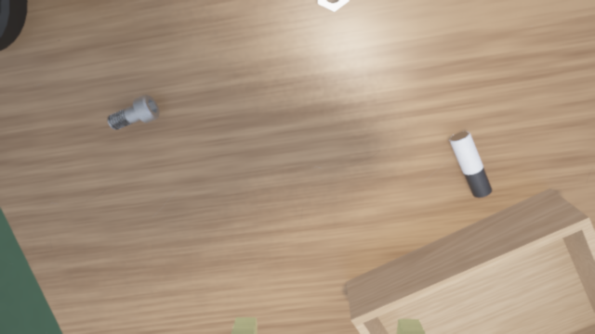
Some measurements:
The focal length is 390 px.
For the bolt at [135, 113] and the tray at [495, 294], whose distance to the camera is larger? tray
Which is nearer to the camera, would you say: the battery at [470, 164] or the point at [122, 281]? battery at [470, 164]
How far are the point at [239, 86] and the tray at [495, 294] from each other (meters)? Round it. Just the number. 0.27
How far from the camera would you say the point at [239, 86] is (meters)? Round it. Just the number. 0.28
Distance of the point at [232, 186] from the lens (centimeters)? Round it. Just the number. 31
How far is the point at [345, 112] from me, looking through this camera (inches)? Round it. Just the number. 11
